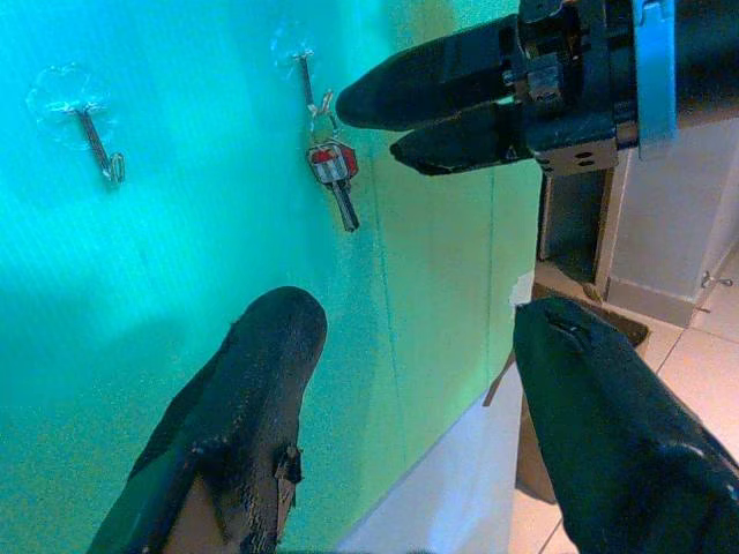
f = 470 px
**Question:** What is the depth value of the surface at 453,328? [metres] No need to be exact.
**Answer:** It's 0.38 m away.

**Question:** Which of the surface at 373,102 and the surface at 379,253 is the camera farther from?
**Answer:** The surface at 379,253, it's more distant.

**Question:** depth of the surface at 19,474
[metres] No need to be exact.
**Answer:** Roughly 0.16 m.

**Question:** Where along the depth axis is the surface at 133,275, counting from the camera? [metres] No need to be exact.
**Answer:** 0.17 m, roughly.

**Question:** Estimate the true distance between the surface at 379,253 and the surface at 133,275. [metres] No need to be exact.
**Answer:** Close to 0.14 m.

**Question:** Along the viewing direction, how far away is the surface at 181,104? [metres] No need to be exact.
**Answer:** Around 0.17 m.

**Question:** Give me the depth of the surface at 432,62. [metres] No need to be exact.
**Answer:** Roughly 0.17 m from the viewpoint.

